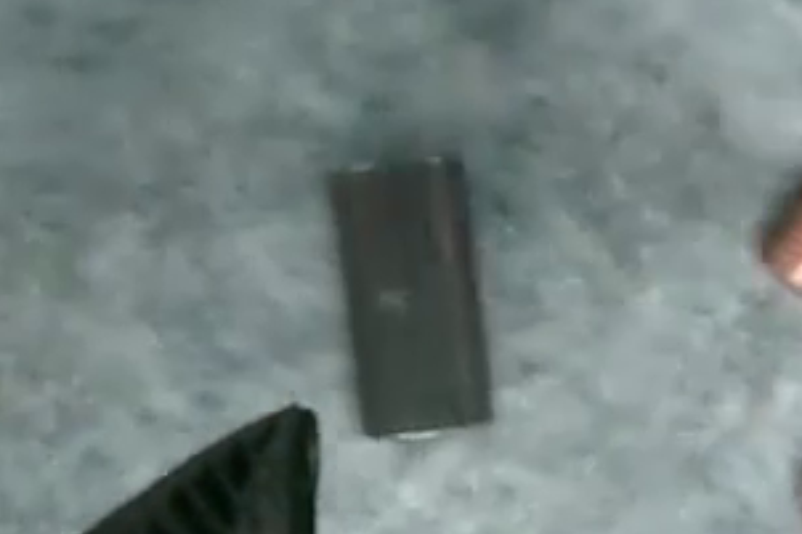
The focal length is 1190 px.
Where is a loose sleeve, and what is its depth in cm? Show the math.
Position in the image: (412, 296)
Edge pixels: (394, 159), (431, 430)
Span in the image = √((431 − 394)² + (430 − 159)²) = 274 px
Physical span ≈ 3.3 cm
Distance = focal length × physical span / span in the image = 1190 × 3.3 / 274 = 14.3 cm
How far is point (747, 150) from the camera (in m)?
0.159
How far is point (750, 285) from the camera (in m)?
0.158
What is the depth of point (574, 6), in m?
0.158
